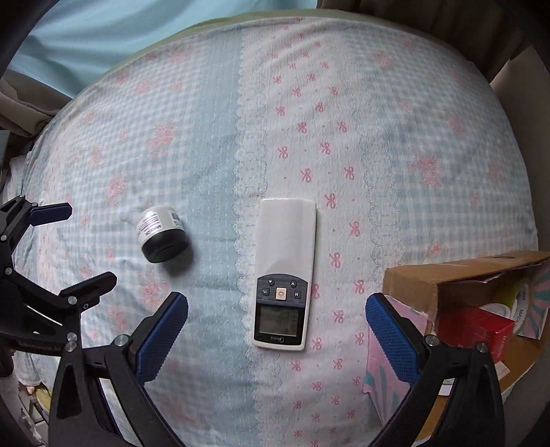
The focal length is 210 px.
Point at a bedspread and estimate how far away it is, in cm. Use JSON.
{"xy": [395, 144], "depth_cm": 20.2}
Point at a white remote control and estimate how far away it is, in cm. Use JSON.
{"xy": [283, 273], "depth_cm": 19.1}
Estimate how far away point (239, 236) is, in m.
0.213
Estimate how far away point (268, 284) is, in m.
0.192
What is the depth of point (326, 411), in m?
0.184
